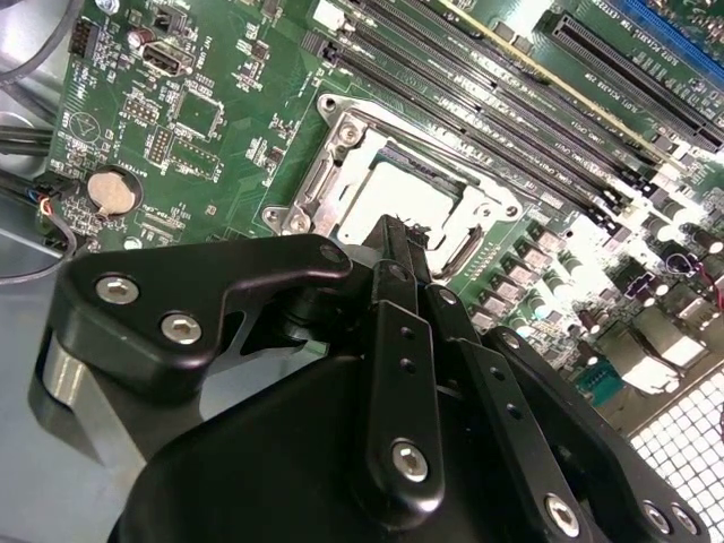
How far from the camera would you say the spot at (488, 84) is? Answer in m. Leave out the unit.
0.174

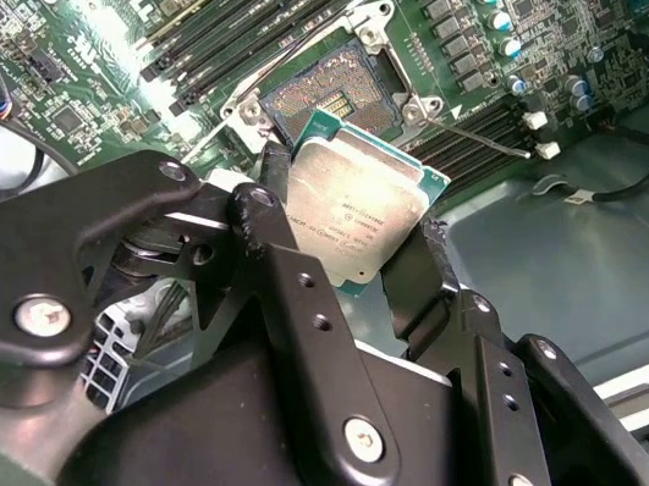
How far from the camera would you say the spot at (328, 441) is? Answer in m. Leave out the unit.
0.062

